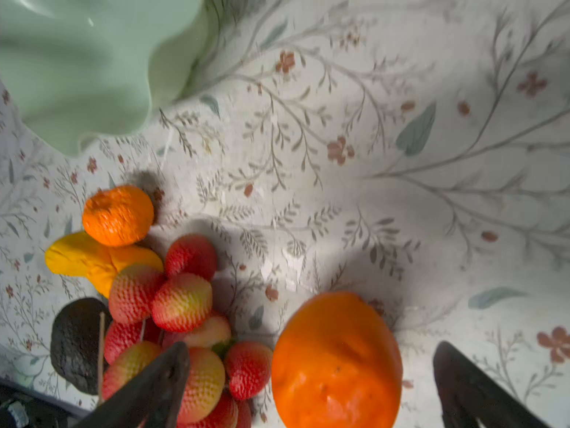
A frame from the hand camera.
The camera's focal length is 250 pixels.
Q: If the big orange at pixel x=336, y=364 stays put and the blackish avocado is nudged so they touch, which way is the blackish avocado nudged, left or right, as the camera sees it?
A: right
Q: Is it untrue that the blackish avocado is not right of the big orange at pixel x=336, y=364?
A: no
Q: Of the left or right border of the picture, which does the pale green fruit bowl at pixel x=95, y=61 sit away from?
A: right
